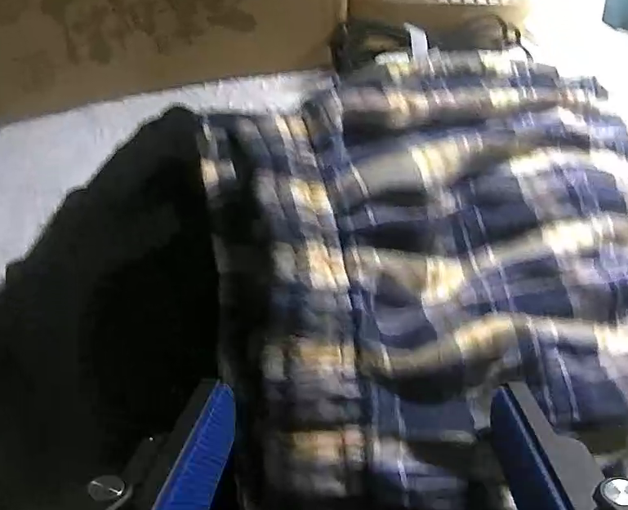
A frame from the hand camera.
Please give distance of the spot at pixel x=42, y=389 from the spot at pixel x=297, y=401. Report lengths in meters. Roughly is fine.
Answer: 0.09
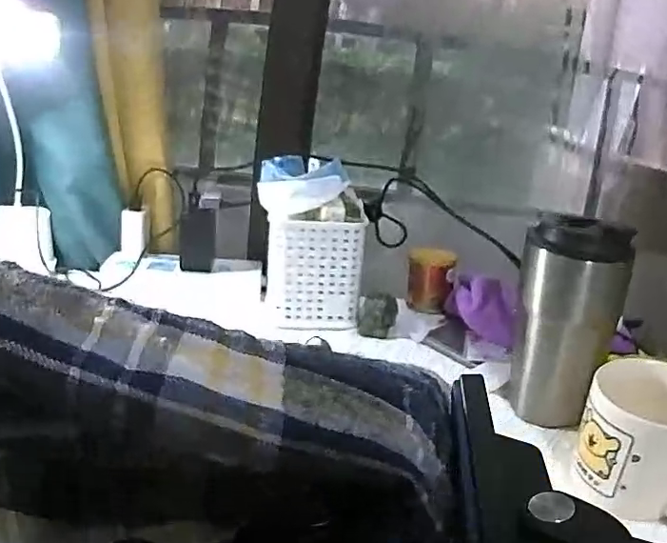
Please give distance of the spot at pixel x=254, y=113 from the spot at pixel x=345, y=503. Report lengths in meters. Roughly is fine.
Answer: 0.68
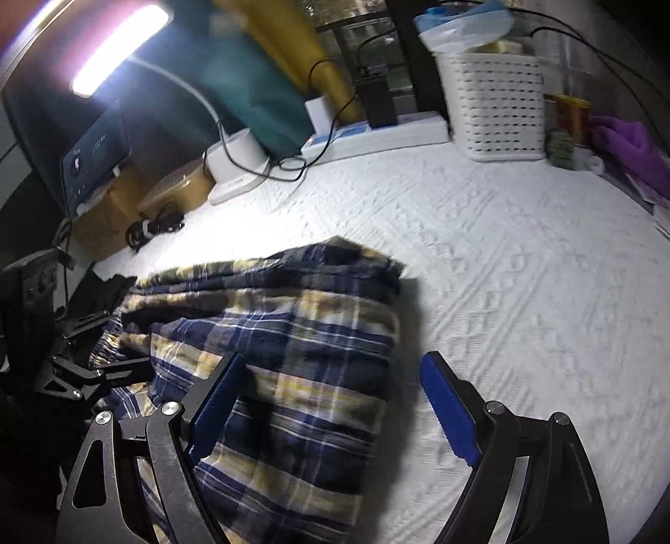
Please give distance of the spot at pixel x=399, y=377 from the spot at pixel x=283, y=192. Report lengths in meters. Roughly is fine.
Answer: 0.24
